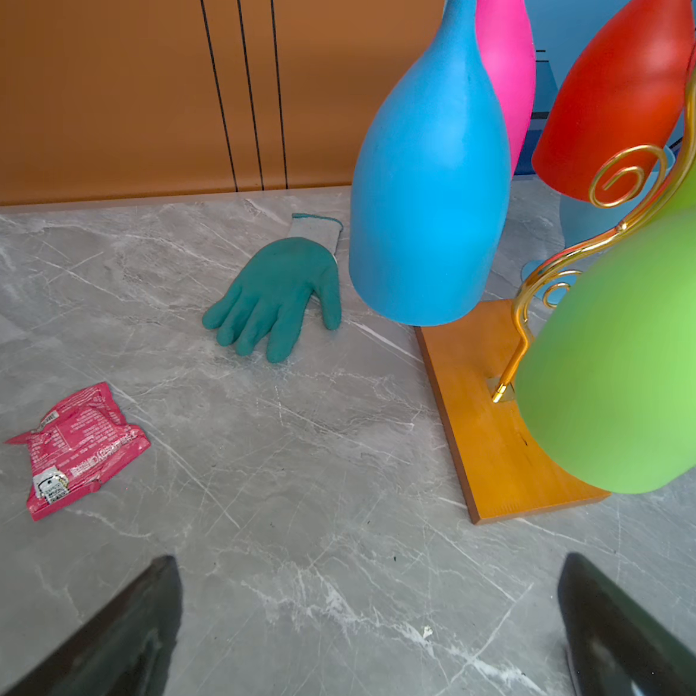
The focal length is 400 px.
Which is safer from a crop that removes the top part of the photo, the pink packet at pixel (83, 443) or the teal glove? Answer: the pink packet
If the teal glove is dragged toward the pink packet at pixel (83, 443), which side of the teal glove leads, left or right? Answer: left
If the teal glove slides left in the image, does the sideways gap between it and the pink packet at pixel (83, 443) get smaller? Answer: yes
